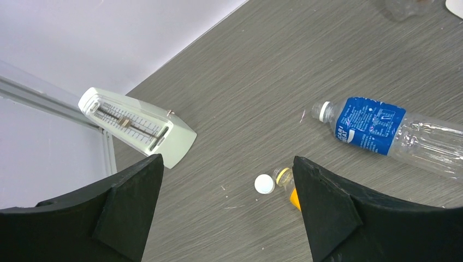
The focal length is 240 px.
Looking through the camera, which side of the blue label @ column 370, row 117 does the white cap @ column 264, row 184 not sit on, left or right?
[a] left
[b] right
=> [b] right
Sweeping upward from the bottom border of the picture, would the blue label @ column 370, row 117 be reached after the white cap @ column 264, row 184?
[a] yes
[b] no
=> [a] yes
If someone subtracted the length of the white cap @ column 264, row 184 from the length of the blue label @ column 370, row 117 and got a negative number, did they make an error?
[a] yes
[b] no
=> [a] yes
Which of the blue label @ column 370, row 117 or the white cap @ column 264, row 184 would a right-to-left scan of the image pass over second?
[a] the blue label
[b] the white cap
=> [b] the white cap
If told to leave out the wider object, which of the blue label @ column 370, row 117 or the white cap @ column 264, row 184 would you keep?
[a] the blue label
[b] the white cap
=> [b] the white cap
